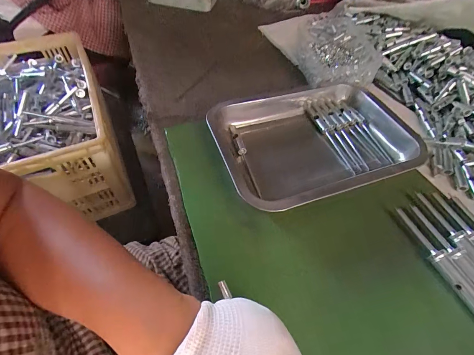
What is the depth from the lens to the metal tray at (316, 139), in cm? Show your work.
Edge pixels: (236, 192), (418, 134)
Real size across the view ≈ 26.5 cm
Size in pixels = √((418 - 236)² + (192 - 134)²) = 191 px
Focal length ≈ 270 px
Distance from the camera = focal length · real size / size in pixels = 270 · 26.5 / 191 = 37.5 cm
